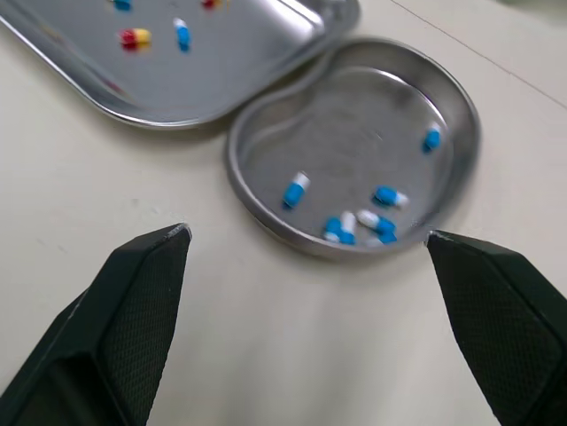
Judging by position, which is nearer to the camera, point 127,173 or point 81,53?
point 127,173

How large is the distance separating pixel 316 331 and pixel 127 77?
177 mm

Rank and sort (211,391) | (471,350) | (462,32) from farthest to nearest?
1. (462,32)
2. (211,391)
3. (471,350)

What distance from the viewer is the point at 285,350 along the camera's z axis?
147 millimetres

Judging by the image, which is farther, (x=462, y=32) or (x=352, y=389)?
(x=462, y=32)

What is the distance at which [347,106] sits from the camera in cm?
23.3

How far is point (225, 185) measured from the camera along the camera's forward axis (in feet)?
0.602

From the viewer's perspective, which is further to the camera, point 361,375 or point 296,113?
point 296,113

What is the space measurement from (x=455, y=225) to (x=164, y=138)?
174mm

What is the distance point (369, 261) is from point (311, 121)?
3.85 inches

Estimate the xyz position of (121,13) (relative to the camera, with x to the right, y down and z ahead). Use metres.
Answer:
(-0.109, -0.135, 0.231)

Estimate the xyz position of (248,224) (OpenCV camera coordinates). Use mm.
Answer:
(-18, 4, 175)

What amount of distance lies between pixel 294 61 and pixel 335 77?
49mm

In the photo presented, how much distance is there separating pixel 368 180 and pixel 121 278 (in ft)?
0.547

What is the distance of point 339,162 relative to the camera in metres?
0.210

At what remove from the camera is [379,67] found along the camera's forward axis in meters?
0.251

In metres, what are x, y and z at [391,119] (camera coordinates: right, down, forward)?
(0.073, -0.065, 0.235)

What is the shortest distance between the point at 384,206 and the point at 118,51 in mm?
188

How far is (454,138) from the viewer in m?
0.232

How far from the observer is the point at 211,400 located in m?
0.130

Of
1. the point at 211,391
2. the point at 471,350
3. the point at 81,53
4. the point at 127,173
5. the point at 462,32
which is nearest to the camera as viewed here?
the point at 471,350

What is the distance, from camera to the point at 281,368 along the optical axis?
143 millimetres

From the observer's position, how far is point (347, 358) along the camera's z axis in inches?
5.87
